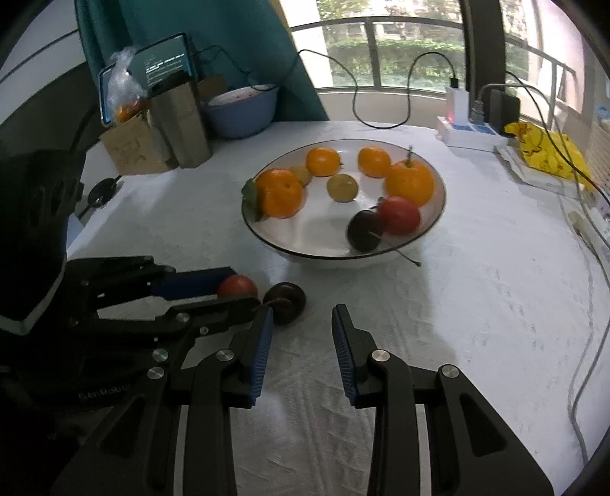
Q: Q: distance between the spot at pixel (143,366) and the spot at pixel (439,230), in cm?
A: 21.3
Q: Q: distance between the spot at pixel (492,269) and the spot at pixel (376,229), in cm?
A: 10.0
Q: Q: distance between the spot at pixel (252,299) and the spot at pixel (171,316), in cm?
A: 4.8
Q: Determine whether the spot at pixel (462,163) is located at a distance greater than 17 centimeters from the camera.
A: Yes
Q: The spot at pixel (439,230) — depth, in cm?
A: 17.1
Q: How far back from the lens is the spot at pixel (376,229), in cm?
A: 15.2
